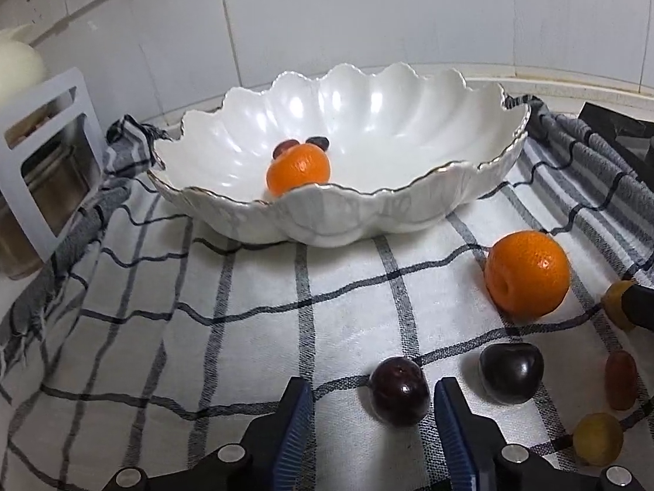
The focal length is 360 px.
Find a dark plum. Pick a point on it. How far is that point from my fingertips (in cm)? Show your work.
Where the fingertips would meet: at (371, 387), depth: about 13.1 cm
Dark plum: at (397, 383), depth: about 13.7 cm
Forward = object depth - fingertip depth = 13.7 - 13.1 = 0.6 cm
Right of the fingertips: about 1.0 cm
Down from the fingertips: about 0.0 cm
Total distance = sqrt(forward^2 + right^2 + down^2) = sqrt(0.6^2 + 1.0^2 + 0.0^2) = 1.2 cm
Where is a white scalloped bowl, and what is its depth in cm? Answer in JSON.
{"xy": [416, 146], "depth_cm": 31.1}
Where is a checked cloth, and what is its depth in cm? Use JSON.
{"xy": [157, 333], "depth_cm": 19.0}
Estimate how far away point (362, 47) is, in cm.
34.1
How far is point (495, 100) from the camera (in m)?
0.258
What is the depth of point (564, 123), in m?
0.269
